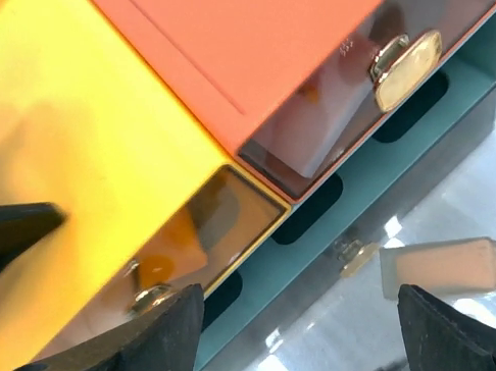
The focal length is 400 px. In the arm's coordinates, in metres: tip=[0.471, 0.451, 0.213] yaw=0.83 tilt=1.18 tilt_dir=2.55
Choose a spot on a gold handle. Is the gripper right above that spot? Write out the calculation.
Gold handle: pixel (406, 58)
Spot straight below the gripper: (390, 331)
Offset right in the picture: about 0.047 m
Offset up in the picture: about 0.100 m
Picture right, in the arm's axes = (cos(yaw), sin(yaw)) = (cos(0.83), sin(0.83)) = (0.675, 0.738)
Picture up, in the arm's axes = (-sin(yaw), cos(yaw)) = (-0.738, 0.675)
Move = offset right * picture right + offset up * picture up = 0.047 * (0.675, 0.738) + 0.100 * (-0.738, 0.675) = (-0.042, 0.102) m
Goal = tip + move = (0.471, 0.451) + (-0.042, 0.102) = (0.429, 0.553) m
Distance to move = sqrt((-0.042)^2 + 0.102^2) = 0.110 m
Lined up (within 0.02 m)? 0.110 >= 0.02, so no
